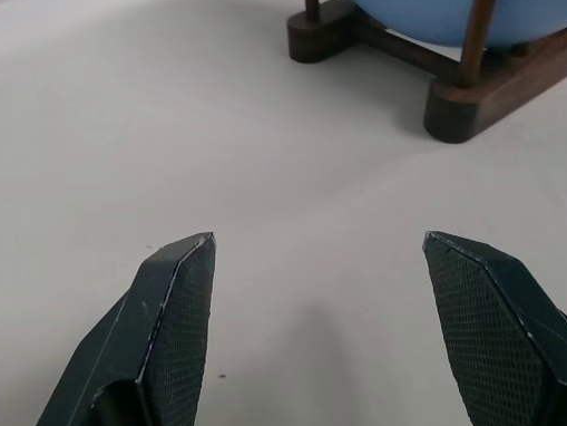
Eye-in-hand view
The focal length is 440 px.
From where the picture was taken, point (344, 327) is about 5 inches away.
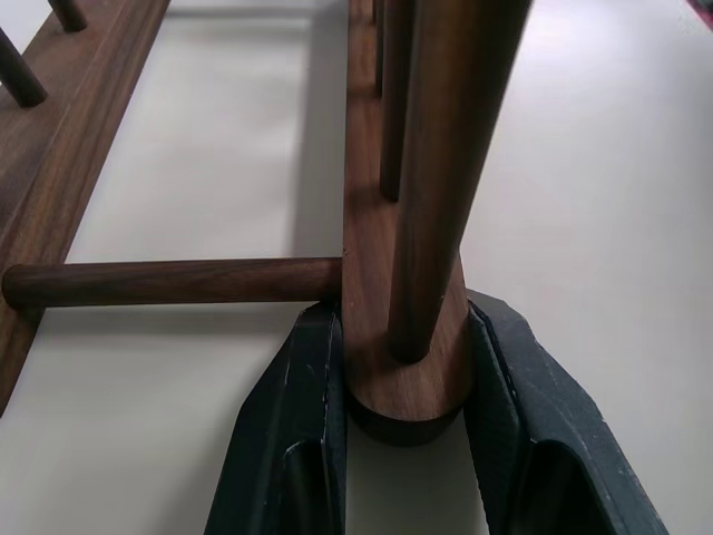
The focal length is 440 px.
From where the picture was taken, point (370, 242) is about 4 inches away.
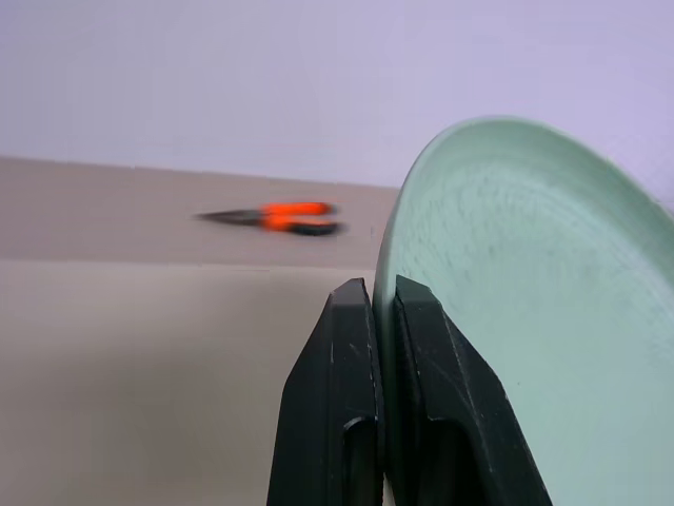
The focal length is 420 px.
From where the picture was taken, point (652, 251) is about 8 inches away.
